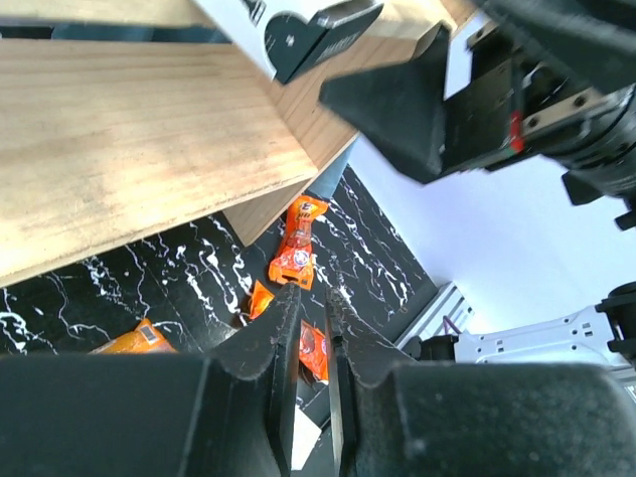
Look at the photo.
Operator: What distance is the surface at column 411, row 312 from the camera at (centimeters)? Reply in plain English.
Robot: Measured from the camera, the surface at column 411, row 312 is 78.7 centimeters away.
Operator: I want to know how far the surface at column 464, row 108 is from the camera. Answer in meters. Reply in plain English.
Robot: Measured from the camera, the surface at column 464, row 108 is 0.211 meters away.
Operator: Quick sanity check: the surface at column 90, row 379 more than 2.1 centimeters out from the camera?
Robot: yes
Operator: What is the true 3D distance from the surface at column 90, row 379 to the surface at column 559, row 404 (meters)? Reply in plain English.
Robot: Measured in 3D, the distance from the surface at column 90, row 379 to the surface at column 559, row 404 is 0.039 meters.
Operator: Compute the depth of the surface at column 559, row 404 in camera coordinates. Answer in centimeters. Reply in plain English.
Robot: Looking through the camera, the surface at column 559, row 404 is about 3.2 centimeters away.
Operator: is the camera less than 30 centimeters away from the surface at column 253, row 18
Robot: yes
